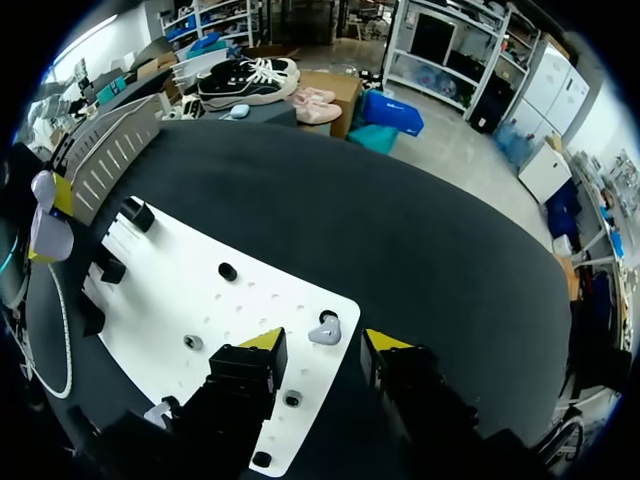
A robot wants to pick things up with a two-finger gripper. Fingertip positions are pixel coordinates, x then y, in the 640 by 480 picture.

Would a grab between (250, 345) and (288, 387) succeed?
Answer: No

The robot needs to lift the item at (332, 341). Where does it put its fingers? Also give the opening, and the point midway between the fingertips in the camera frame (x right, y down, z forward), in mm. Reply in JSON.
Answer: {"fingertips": [[306, 314], [344, 355]], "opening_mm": 37, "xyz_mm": [0, 54, 128]}

